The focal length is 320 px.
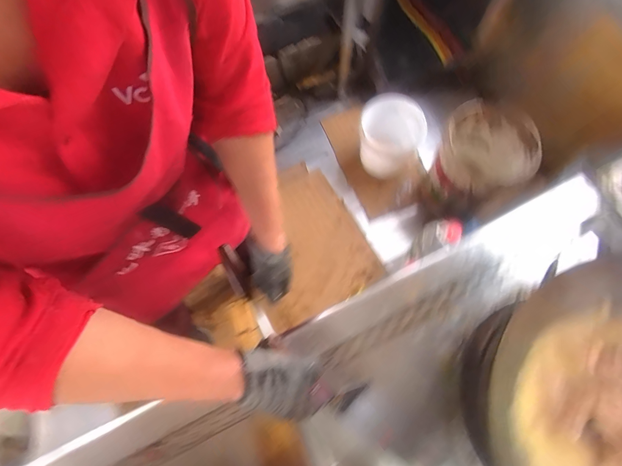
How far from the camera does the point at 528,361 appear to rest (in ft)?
1.59

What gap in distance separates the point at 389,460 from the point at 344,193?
3.538 ft

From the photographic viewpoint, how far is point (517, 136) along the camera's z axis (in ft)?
3.73

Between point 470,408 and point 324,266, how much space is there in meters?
0.81

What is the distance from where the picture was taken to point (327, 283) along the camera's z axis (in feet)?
4.12

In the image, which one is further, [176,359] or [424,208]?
[424,208]

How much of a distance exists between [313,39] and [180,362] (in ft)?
5.20

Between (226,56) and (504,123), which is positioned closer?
(226,56)

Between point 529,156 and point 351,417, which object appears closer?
point 351,417

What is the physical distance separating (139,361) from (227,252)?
0.28 metres

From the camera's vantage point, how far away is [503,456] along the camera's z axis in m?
0.46

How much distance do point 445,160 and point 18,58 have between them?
1.17 meters

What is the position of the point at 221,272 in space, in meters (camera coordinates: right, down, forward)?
(-0.359, 0.157, 1.283)

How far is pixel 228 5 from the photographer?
26.6 centimetres

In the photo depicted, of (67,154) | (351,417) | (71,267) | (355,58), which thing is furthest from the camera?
(355,58)

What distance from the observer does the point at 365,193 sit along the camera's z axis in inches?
55.39

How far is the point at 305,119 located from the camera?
1.58m

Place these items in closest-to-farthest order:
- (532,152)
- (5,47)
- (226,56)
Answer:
(5,47) → (226,56) → (532,152)

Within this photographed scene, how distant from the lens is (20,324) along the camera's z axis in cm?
24.9

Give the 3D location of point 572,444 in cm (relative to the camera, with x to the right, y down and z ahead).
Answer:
(35.7, 28.9, 43.5)

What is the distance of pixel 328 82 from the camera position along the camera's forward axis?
5.069ft

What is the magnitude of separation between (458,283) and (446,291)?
1.03 inches

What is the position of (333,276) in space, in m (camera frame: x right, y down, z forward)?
(0.090, 0.174, 1.267)
